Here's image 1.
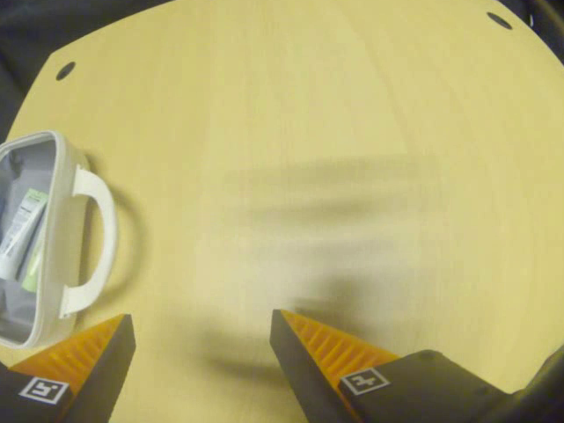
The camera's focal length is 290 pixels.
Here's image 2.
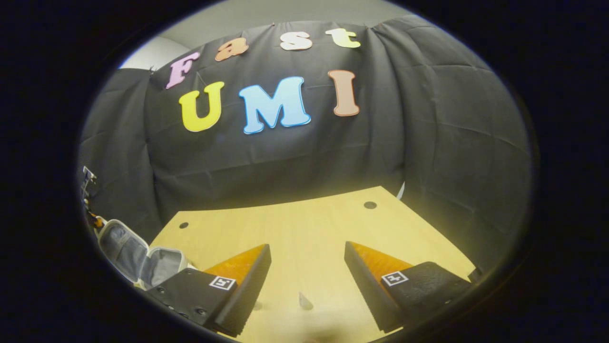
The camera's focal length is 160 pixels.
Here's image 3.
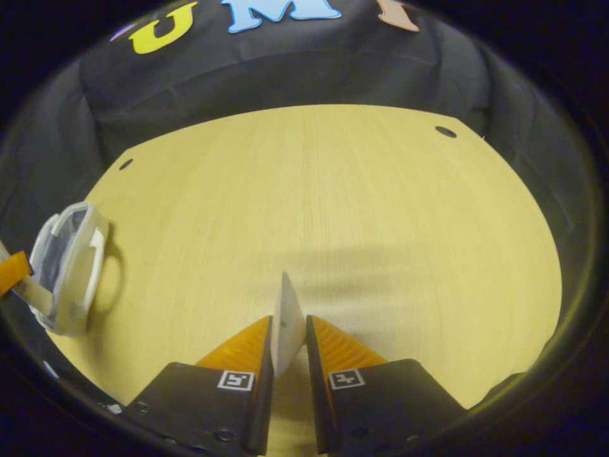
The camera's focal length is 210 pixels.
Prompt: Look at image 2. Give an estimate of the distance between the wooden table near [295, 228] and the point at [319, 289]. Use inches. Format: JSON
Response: {"result_in": 9.5}

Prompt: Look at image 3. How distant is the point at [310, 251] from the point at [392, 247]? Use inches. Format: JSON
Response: {"result_in": 3.0}

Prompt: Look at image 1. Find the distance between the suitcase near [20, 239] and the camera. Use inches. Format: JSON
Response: {"result_in": 9.2}

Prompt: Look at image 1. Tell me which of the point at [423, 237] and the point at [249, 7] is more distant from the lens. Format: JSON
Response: {"result": "point at [249, 7]"}

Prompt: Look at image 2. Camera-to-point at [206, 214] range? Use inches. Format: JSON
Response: {"result_in": 21.2}

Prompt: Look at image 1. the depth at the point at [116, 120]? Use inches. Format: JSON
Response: {"result_in": 10.9}

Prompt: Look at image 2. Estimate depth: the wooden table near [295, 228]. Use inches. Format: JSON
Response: {"result_in": 17.9}

